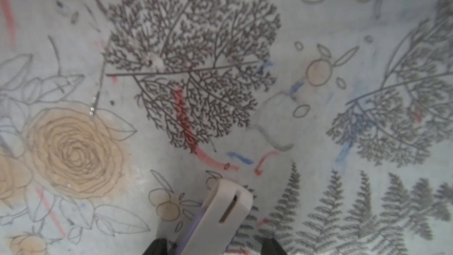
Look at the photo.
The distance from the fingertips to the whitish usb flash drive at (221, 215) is 0.026 m.
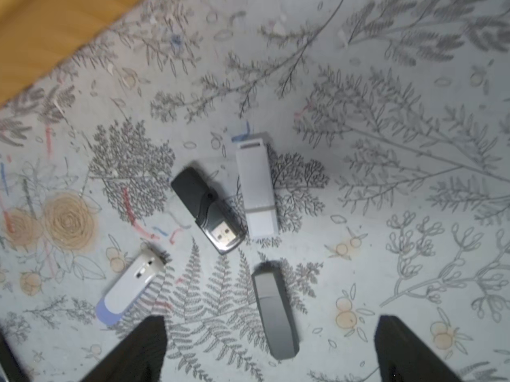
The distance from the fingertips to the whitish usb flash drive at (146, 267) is 0.115 m.
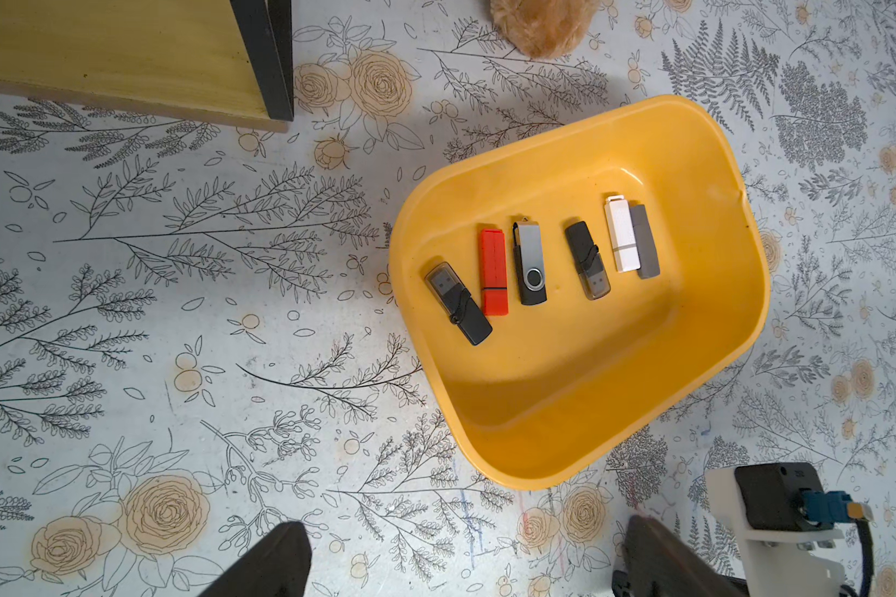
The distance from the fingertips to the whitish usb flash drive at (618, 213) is 0.261 m.
